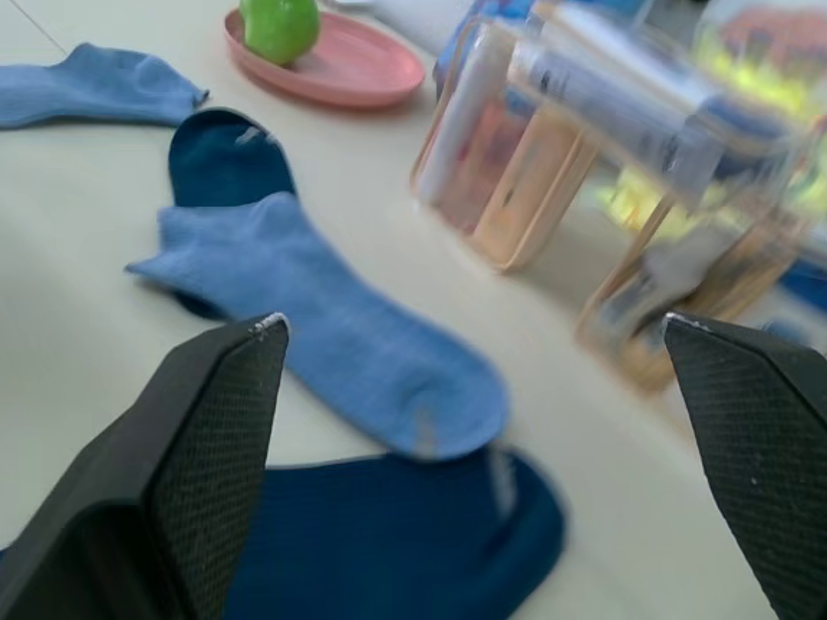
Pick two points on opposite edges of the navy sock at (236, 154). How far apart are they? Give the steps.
Real span ≈ 7.9 cm
Opposite edges: (168, 166), (281, 147)
Span in the image = √((281 - 168)² + (166 - 147)²) = 115 px
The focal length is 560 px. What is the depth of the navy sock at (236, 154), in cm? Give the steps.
Distance from the camera = focal length · real span / span in the image = 560 · 7.9 / 115 = 38.5 cm
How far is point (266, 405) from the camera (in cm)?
9.3
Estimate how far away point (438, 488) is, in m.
0.245
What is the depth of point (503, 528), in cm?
23.8
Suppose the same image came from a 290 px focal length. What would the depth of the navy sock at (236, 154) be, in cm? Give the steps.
Distance from the camera = focal length · real span / span in the image = 290 · 7.9 / 115 = 19.9 cm
